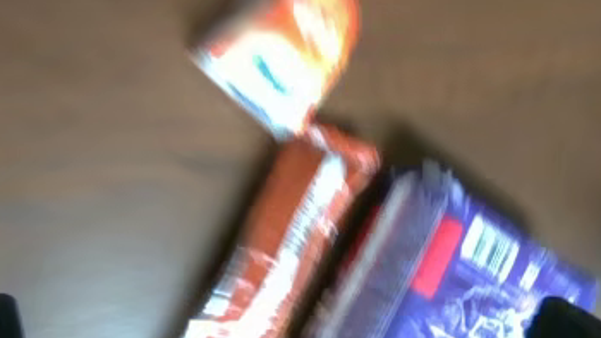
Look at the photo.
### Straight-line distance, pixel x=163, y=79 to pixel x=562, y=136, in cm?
25.8 cm

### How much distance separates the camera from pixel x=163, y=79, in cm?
25.7 cm

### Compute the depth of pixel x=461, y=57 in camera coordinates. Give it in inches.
12.9 in

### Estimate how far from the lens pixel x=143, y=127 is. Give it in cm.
25.5 cm

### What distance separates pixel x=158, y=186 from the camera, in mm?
262 mm

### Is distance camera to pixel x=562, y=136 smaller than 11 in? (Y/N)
N

